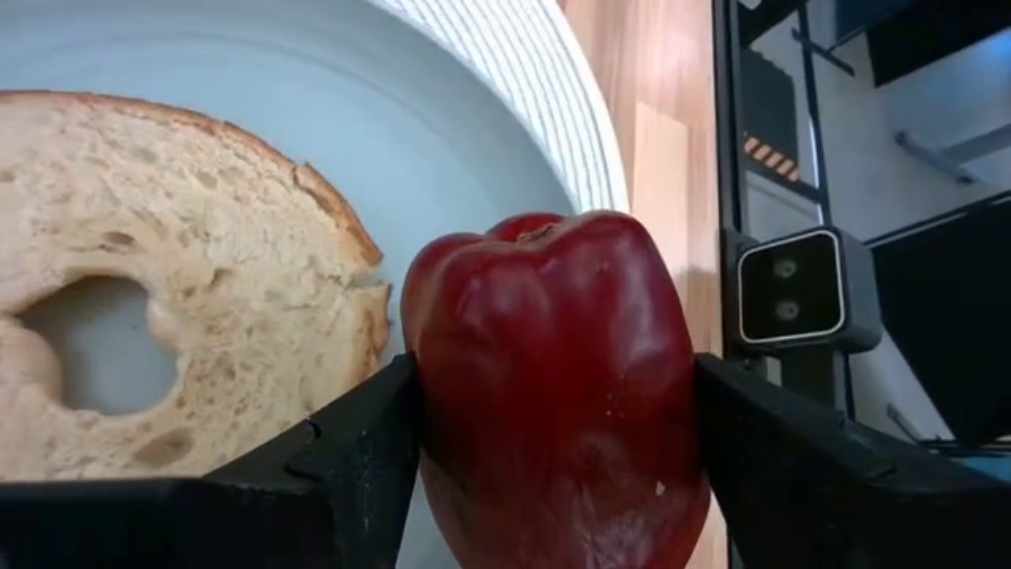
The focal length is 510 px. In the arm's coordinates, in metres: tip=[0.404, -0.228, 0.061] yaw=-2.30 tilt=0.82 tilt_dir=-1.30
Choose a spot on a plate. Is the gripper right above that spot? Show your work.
Plate: at (313, 70)
Going straight down, the gripper lands at: (557, 379)
Error right in the picture ≈ -0.053 m
Error up in the picture ≈ 0.092 m
Picture right, in the arm's axes = (cos(yaw), sin(yaw)) = (cos(-2.30), sin(-2.30)) = (-0.666, -0.746)
Picture up, in the arm's axes = (-sin(yaw), cos(yaw)) = (0.746, -0.666)
Move = error right * picture right + error up * picture up = -0.053 * (-0.666, -0.746) + 0.092 * (0.746, -0.666) = (0.104, -0.022) m
New position = tip + move = (0.404, -0.228) + (0.104, -0.022) = (0.508, -0.250) m
Length of the move = sqrt(0.104^2 + (-0.022)^2) = 0.106 m
Lined up (within 0.02 m)? 0.106 >= 0.02, so no
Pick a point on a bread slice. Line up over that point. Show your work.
Bread slice: at (152, 198)
Going straight down, the gripper lands at: (557, 379)
Error right in the picture ≈ -0.082 m
Error up in the picture ≈ 0.038 m
Picture right, in the arm's axes = (cos(yaw), sin(yaw)) = (cos(-2.30), sin(-2.30)) = (-0.666, -0.746)
Picture up, in the arm's axes = (-sin(yaw), cos(yaw)) = (0.746, -0.666)
Move = error right * picture right + error up * picture up = -0.082 * (-0.666, -0.746) + 0.038 * (0.746, -0.666) = (0.083, 0.036) m
New position = tip + move = (0.404, -0.228) + (0.083, 0.036) = (0.487, -0.192) m
Length of the move = sqrt(0.083^2 + 0.036^2) = 0.090 m
Lined up before moving (within 0.02 m)? 0.090 >= 0.02, so no
